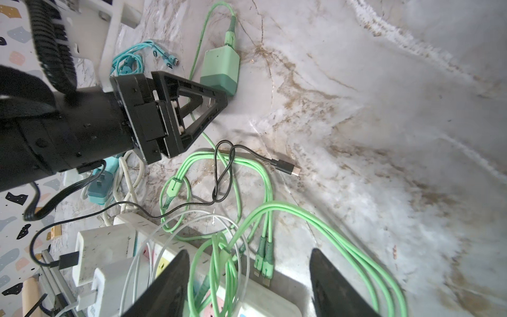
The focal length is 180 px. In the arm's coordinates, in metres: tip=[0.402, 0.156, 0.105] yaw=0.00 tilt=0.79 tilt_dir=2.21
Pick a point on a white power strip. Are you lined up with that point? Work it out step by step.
White power strip: pixel (263, 304)
Where the gripper would land if lowered straight down: (297, 227)
Offset right in the picture ≈ -0.026 m
Offset up in the picture ≈ -0.059 m
Picture right, in the arm's axes = (cos(yaw), sin(yaw)) = (cos(0.00), sin(0.00)) = (1.000, 0.000)
Picture up, in the arm's axes = (-sin(yaw), cos(yaw)) = (0.000, 1.000)
Move = offset right × picture right + offset up × picture up = -0.026 × (1.000, 0.000) + (-0.059) × (0.000, 1.000) = (-0.026, -0.059) m
Target = tip + move = (0.402, 0.156) + (-0.026, -0.059) = (0.376, 0.097) m
Length of the move = √((-0.026)² + (-0.059)²) = 0.064 m
Lined up (within 0.02 m)? 0.064 ≥ 0.02, so no
